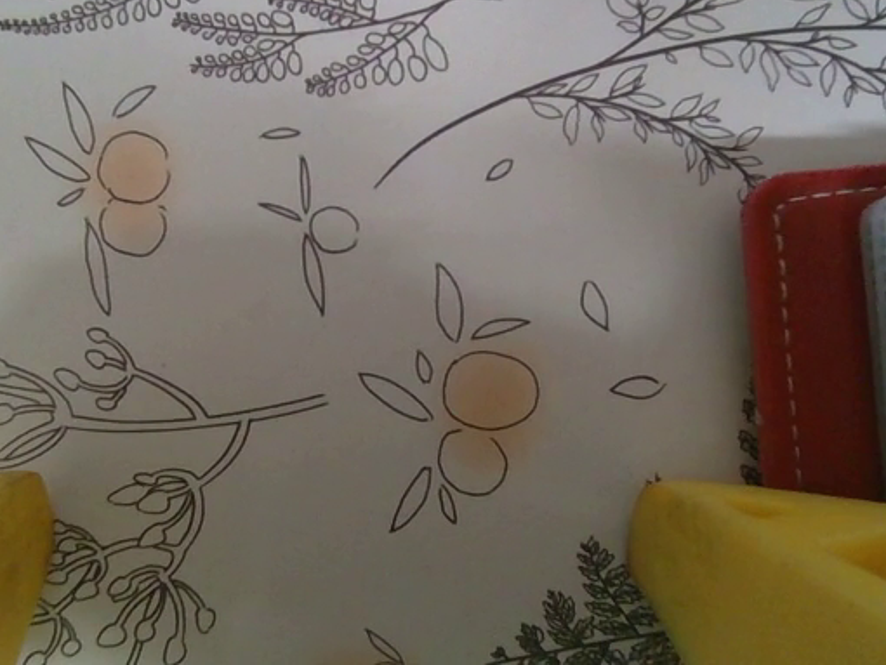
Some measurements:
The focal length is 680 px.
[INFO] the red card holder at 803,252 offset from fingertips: 5.0 cm to the right, then 3.6 cm up, then 0.4 cm forward.
